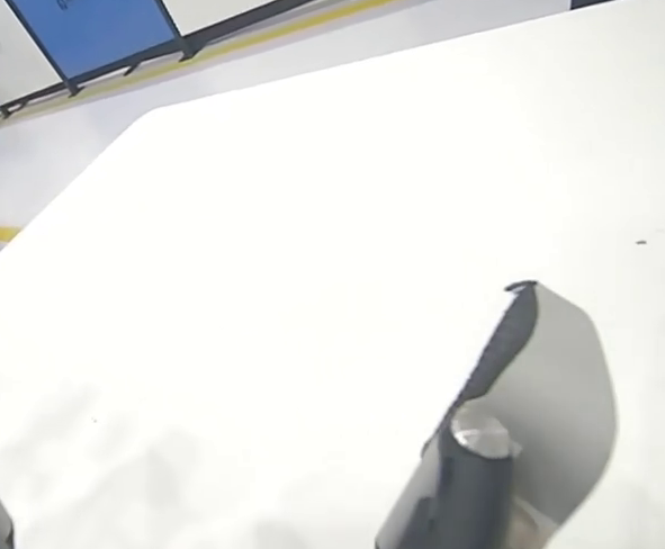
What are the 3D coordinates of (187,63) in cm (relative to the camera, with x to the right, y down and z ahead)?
(-79.3, -116.6, 273.5)

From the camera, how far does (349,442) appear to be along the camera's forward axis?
218 millimetres

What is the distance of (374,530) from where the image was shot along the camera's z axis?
18.9 cm

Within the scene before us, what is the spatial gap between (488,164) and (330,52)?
6.439 ft

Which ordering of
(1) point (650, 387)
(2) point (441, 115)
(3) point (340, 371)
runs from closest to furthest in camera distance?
(1) point (650, 387) → (3) point (340, 371) → (2) point (441, 115)

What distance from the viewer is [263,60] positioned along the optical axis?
7.562 ft

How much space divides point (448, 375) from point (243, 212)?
20.5 cm

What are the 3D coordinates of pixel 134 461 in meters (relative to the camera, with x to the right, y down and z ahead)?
(-0.100, 0.097, 0.243)

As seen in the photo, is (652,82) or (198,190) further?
(198,190)

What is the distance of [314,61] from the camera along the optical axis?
6.900 feet

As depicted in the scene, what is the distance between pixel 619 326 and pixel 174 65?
3.032m

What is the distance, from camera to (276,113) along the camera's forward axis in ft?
1.550

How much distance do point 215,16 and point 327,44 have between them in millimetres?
935

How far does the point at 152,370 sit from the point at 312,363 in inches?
4.03

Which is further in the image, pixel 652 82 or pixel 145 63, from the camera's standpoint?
pixel 145 63

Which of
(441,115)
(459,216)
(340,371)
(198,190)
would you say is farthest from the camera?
(198,190)

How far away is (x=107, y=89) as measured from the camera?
3052mm

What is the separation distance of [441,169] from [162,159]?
11.54 inches

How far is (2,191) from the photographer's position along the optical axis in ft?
8.670

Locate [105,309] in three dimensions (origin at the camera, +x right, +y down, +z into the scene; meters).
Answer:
(-0.166, 0.026, 0.349)

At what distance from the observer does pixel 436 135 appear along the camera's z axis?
354mm

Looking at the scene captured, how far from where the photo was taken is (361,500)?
19.9 cm

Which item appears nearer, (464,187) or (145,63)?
(464,187)
